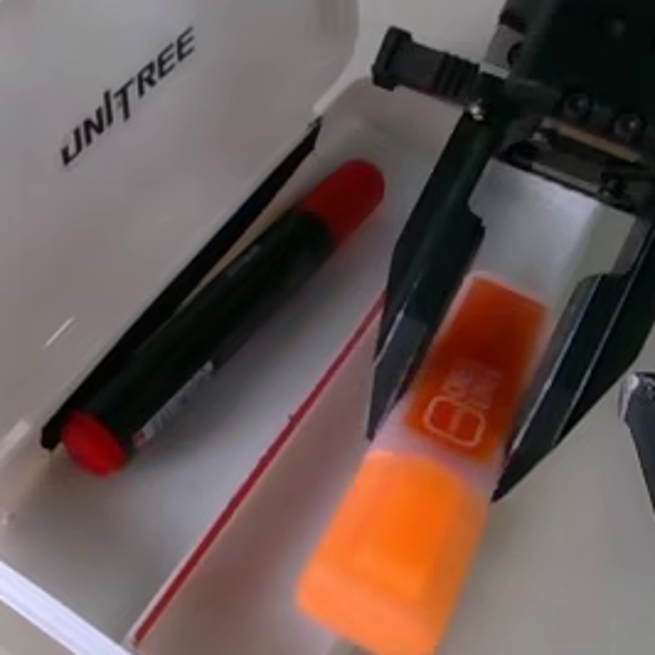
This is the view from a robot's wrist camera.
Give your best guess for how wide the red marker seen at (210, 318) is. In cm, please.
1.8 cm
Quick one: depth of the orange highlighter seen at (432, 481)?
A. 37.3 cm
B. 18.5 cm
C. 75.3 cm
B. 18.5 cm
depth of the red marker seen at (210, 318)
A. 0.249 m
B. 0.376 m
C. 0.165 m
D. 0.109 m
A. 0.249 m
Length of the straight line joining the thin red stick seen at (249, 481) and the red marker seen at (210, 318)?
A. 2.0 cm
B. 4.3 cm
B. 4.3 cm
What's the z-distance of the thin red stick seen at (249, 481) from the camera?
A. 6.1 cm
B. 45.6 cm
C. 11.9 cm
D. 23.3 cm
D. 23.3 cm
